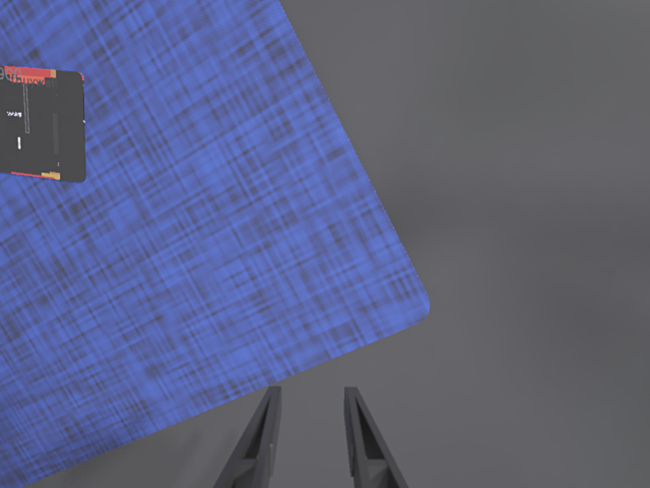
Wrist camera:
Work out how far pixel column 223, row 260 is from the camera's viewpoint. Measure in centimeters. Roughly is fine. 21 centimeters.
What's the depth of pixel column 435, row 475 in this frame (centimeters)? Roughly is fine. 21 centimeters.
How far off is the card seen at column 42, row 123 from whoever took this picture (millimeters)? 210 millimeters.
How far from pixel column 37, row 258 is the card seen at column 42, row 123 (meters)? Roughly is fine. 0.07 meters.
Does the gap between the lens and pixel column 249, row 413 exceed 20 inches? No.
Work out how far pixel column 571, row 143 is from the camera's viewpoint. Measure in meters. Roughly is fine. 0.17 meters.
